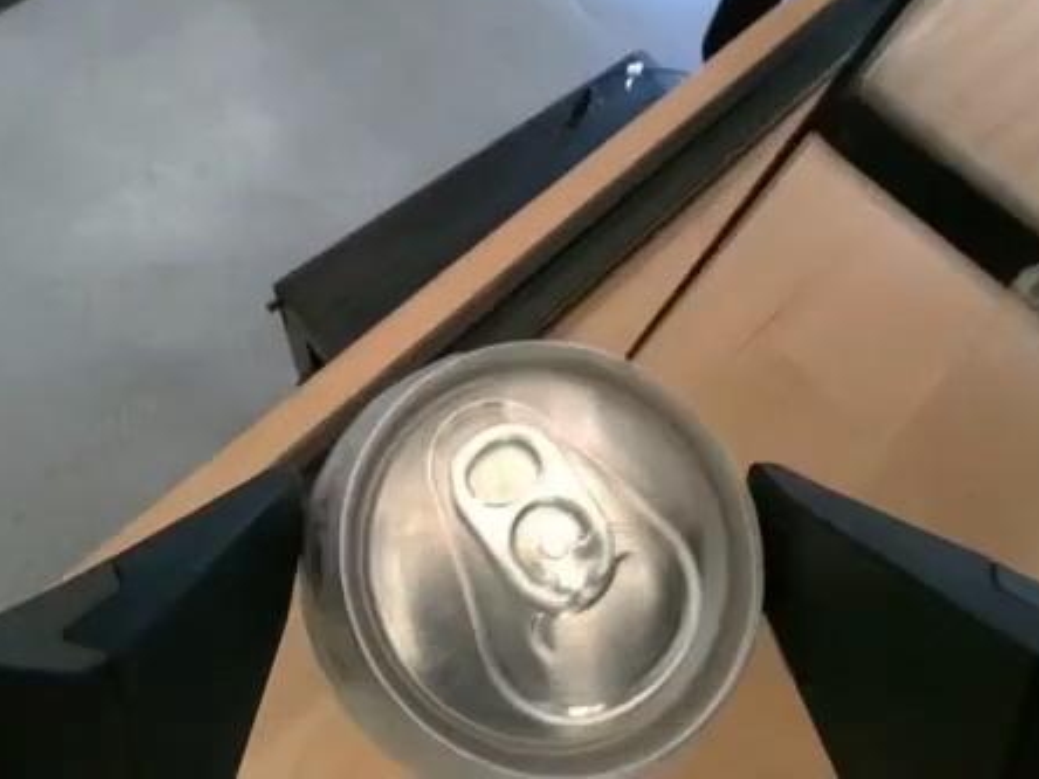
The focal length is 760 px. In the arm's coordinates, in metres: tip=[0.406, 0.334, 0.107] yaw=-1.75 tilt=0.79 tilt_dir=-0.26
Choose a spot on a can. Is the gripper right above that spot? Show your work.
Can: at (534, 553)
Going straight down, the gripper lands at: (514, 498)
Gap right in the image: about 0.000 m
Gap up in the image: about -0.011 m
Image right, in the arm's axes = (cos(yaw), sin(yaw)) = (cos(-1.75), sin(-1.75)) = (-0.178, -0.984)
Image up, in the arm's axes = (-sin(yaw), cos(yaw)) = (0.984, -0.178)
Move = gap right * image right + gap up * image up = 0.000 * (-0.178, -0.984) + (-0.011) * (0.984, -0.178) = (-0.011, 0.002) m
Goal = tip + move = (0.406, 0.334) + (-0.011, 0.002) = (0.395, 0.336) m
Distance to move = sqrt((-0.011)^2 + 0.002^2) = 0.011 m
Lined up (within 0.02 m)? 0.011 < 0.02, so yes
